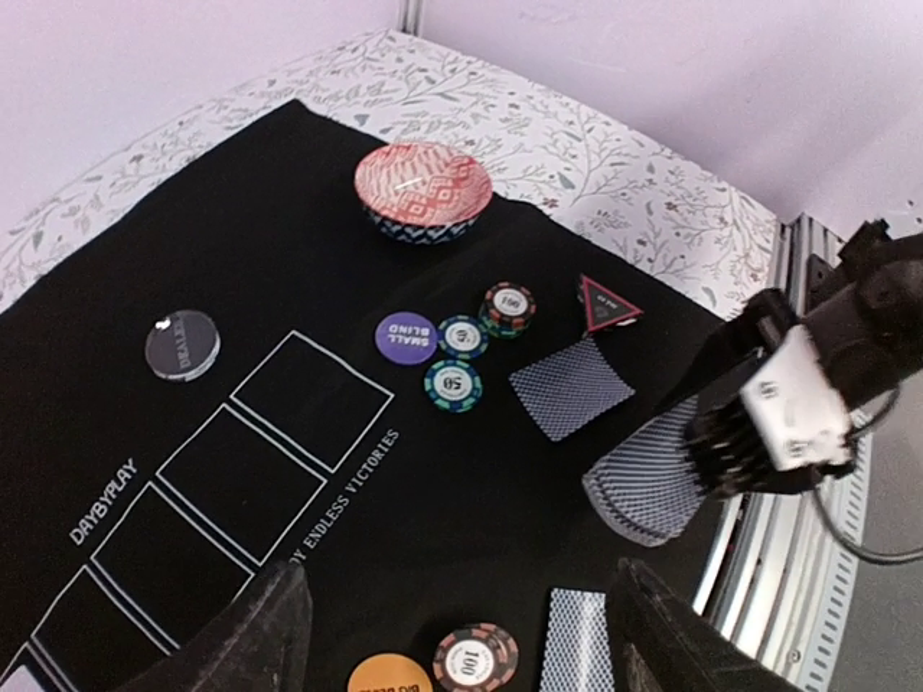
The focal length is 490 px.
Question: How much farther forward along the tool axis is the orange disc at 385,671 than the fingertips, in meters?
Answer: Roughly 0.069 m.

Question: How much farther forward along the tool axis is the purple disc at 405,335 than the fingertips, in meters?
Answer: Roughly 0.272 m.

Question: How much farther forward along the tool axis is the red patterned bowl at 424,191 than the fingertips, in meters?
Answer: Roughly 0.405 m.

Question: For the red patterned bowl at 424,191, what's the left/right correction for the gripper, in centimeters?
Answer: 3.3 cm left to line up with the red patterned bowl at 424,191.

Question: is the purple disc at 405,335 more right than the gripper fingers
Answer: No

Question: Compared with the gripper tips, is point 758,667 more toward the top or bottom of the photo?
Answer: Point 758,667 is closer to the bottom edge than the gripper tips.

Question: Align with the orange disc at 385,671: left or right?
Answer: Left, I think.

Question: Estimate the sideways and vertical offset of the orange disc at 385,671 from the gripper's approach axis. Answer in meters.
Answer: Aligning the claw with the orange disc at 385,671 in the gripper's frame takes 0.041 m left and 0.184 m down.

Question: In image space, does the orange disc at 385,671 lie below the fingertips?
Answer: Yes.

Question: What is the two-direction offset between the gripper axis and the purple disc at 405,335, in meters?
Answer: In the gripper's frame, pointing the fingers straight at the purple disc at 405,335 calls for a shift of 0.040 m left and 0.068 m down.

